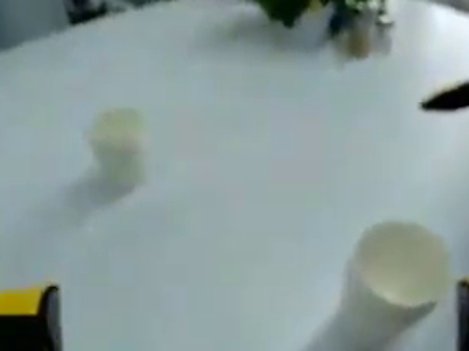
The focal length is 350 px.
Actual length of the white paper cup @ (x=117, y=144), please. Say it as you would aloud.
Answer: ninety-one millimetres
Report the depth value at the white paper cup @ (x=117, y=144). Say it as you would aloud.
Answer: three hundred sixty-seven millimetres
